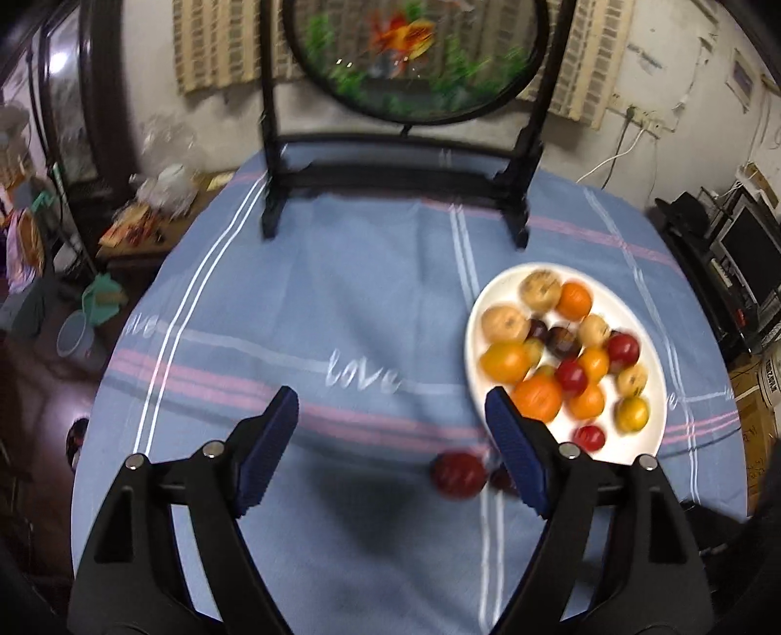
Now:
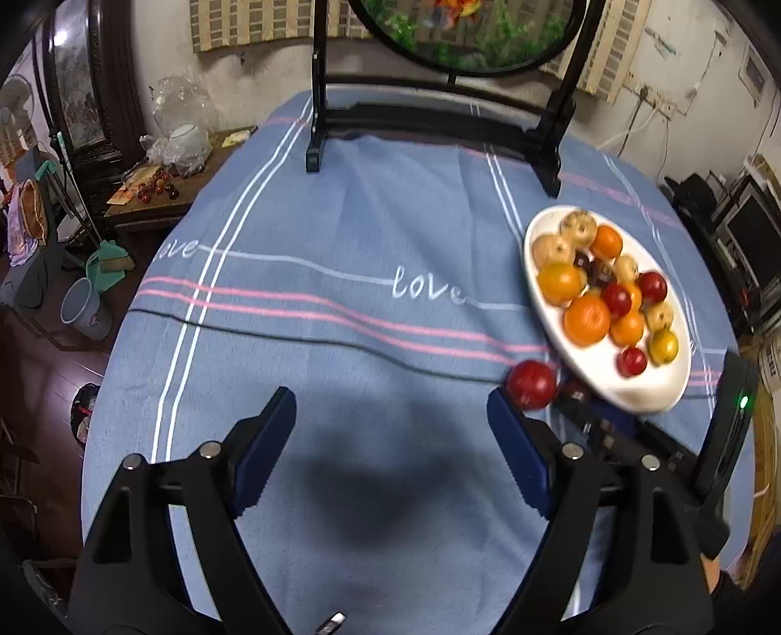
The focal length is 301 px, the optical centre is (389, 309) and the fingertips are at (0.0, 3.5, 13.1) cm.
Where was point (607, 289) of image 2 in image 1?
[563, 365]
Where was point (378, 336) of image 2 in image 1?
[308, 424]
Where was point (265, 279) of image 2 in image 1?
[213, 361]
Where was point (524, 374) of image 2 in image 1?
[450, 468]
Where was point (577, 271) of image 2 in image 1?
[528, 347]
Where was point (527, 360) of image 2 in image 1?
[457, 452]
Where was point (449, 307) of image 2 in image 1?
[381, 394]
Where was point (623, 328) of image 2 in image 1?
[580, 404]
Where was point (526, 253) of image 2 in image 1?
[470, 332]
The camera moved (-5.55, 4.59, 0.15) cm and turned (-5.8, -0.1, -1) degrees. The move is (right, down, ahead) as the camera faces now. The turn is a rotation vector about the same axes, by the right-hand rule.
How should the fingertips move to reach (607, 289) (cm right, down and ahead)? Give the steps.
Same point in image 1: (563, 365)
Lens distortion: too large to triangulate
Depth ≈ 21.7 cm
Right of the camera ≈ 19.5 cm
Down from the camera ≈ -1.8 cm
Offset = (right, down, depth) − fingertips = (19.5, -1.8, 21.7) − (0.0, 3.5, 13.1) = (19.5, -5.3, 8.6) cm
Is that point where the fingertips would close? no
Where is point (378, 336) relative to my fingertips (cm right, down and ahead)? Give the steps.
Same point in image 1: (308, 424)
Lens distortion: too large to triangulate
Depth ≈ 22.3 cm
Right of the camera = (x − centre x) × depth ÷ focal length = (378 − 389) × 22.3 ÷ 301 = -0.8 cm
Down from the camera = (y − centre y) × depth ÷ focal length = (336 − 309) × 22.3 ÷ 301 = 2.0 cm
Offset = (right, down, depth) − fingertips = (-0.8, 2.0, 22.3) − (0.0, 3.5, 13.1) = (-0.8, -1.5, 9.2) cm
Is that point where the fingertips would close? no
